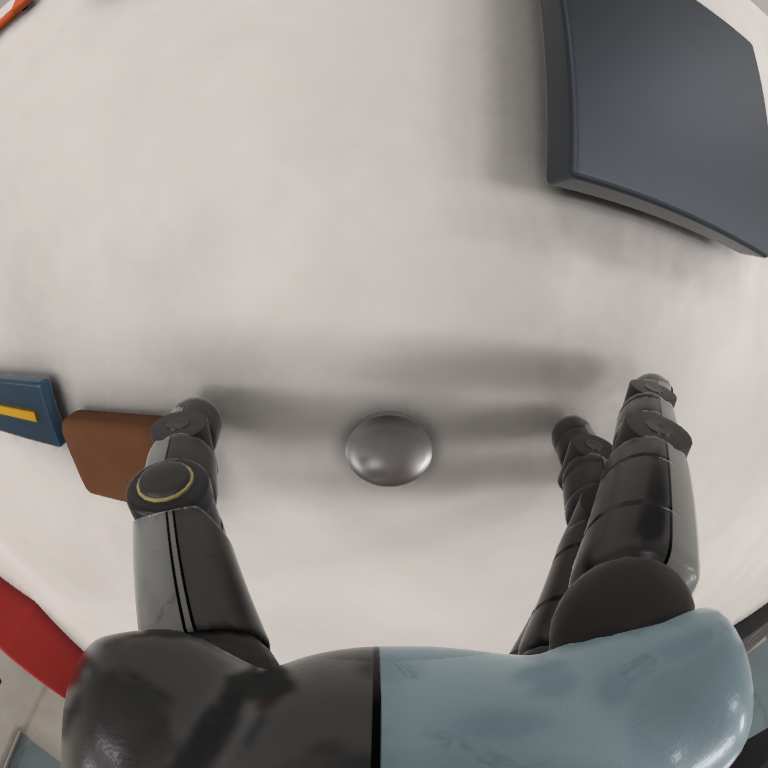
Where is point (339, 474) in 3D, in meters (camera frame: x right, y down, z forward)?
(-0.024, 0.050, 0.188)

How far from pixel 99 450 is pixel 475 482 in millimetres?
223

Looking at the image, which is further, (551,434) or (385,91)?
(551,434)

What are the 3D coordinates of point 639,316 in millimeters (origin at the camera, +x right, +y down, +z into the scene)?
(135, -36, 151)

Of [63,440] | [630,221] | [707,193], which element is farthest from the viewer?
[63,440]

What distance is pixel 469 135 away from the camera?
0.400 ft

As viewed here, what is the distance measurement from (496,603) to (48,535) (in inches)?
18.77

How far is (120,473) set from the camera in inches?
6.47

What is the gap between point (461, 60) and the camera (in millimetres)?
107

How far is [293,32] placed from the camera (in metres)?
0.10

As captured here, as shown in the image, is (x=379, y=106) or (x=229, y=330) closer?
(x=379, y=106)

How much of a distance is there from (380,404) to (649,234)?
16.7 cm

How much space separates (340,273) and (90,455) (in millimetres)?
186

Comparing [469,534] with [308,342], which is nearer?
[308,342]

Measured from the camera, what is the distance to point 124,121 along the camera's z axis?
111 mm

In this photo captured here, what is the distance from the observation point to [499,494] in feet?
0.64

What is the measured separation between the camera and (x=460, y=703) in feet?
0.07

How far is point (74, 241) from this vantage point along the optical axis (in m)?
0.14

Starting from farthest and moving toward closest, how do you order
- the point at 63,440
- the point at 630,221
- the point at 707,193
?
the point at 63,440 > the point at 630,221 > the point at 707,193

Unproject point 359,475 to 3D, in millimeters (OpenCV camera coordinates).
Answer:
(-13, 48, 182)

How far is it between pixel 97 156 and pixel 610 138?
24.2cm

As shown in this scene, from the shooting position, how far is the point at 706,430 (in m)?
0.18

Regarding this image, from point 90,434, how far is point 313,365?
0.14m
